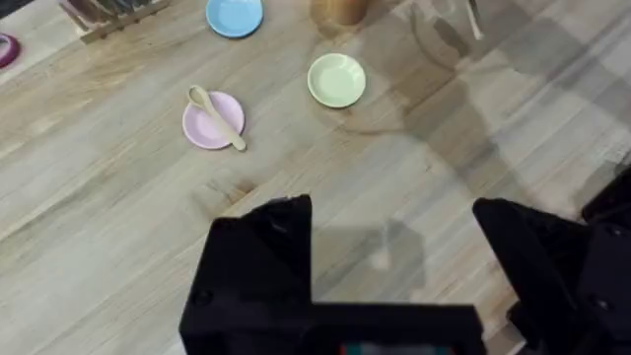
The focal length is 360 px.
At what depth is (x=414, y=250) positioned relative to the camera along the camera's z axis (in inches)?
17.93

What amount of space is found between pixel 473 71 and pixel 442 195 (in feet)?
0.622

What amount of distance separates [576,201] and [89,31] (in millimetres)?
690

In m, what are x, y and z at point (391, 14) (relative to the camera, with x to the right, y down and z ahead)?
(0.116, -0.244, 0.525)

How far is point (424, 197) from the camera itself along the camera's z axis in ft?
1.544

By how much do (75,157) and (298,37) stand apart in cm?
33.6

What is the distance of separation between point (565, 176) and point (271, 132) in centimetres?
40.2

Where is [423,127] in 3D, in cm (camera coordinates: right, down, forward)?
(15.1, -7.3, 49.1)

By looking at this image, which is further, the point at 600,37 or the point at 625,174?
the point at 600,37

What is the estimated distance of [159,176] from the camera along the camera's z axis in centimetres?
46.0

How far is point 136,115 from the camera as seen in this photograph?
0.475 m

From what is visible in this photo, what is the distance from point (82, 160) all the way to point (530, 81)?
2.035 ft

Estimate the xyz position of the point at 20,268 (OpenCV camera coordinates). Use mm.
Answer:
(-350, 105, 429)

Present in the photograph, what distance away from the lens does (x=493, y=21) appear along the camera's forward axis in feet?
1.740

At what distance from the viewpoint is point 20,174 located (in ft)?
1.484

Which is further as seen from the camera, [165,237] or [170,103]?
[170,103]

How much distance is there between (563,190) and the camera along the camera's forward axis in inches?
18.98

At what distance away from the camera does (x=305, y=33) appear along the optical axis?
1.681 ft

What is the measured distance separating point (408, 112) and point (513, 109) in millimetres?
149

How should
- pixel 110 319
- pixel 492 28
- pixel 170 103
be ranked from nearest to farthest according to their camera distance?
pixel 110 319 → pixel 170 103 → pixel 492 28

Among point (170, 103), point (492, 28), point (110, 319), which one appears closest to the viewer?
point (110, 319)

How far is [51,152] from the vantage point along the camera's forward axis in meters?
0.460

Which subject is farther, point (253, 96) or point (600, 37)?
point (600, 37)
